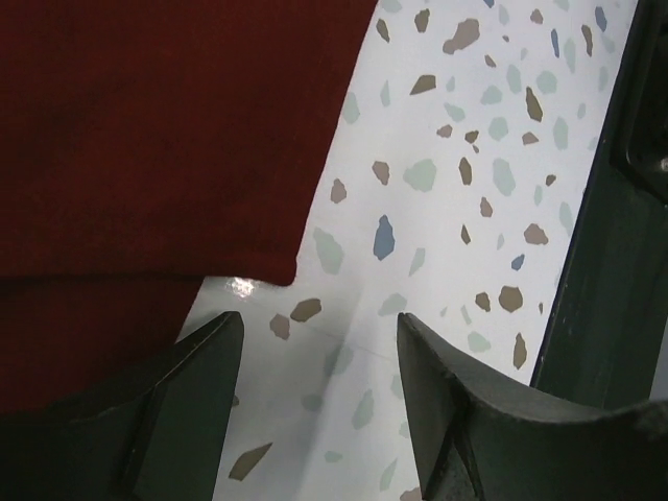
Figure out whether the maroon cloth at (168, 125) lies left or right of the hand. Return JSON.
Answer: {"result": "left"}
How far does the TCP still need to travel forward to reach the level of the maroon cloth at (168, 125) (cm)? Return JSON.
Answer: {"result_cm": 4.3}
